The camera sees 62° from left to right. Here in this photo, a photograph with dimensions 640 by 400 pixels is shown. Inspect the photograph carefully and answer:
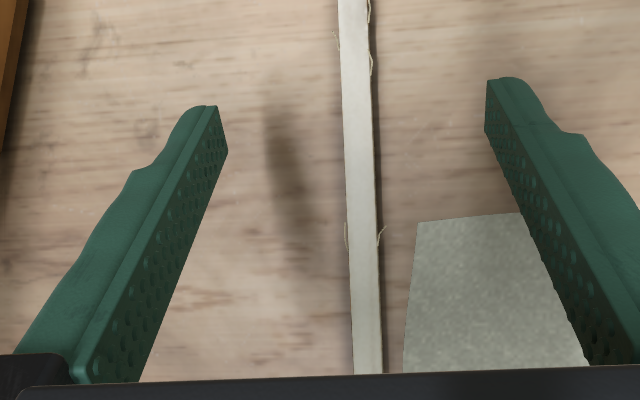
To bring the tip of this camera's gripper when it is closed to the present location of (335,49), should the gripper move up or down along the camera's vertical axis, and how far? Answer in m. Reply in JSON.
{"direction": "up", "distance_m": 0.039}

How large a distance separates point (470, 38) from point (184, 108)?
12.6 cm

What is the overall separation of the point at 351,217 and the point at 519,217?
7.0 cm

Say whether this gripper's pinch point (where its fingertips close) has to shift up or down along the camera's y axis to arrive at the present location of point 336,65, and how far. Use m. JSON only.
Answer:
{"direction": "up", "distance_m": 0.032}

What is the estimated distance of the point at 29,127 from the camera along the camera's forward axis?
24.7 cm

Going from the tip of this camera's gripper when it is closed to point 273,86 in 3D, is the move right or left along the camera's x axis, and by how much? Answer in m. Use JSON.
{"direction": "left", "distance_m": 0.030}

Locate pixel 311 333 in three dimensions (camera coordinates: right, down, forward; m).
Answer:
(-0.004, 0.059, 0.235)

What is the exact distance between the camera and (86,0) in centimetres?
24.1

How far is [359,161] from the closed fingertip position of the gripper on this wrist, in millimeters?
49

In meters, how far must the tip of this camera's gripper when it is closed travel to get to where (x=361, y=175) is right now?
0.051

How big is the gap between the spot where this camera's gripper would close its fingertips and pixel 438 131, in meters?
0.072

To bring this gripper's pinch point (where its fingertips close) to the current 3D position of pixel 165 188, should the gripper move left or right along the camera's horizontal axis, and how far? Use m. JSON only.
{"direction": "left", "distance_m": 0.046}

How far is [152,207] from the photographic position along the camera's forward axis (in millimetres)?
120

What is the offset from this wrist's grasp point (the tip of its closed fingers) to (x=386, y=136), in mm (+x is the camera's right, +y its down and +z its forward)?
(19, -1, 62)

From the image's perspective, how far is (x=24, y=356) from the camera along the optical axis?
83 mm

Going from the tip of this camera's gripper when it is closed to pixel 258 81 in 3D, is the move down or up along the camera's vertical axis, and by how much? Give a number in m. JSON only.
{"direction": "up", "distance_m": 0.026}

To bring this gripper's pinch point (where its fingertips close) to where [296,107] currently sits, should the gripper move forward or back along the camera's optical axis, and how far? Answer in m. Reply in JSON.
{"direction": "forward", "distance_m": 0.066}

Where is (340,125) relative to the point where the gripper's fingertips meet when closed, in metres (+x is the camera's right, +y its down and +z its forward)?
(-0.001, -0.006, 0.064)

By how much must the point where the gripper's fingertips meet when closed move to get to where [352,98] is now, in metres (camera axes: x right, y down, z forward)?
(0.003, -0.015, 0.047)

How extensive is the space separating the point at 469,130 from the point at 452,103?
1.3cm
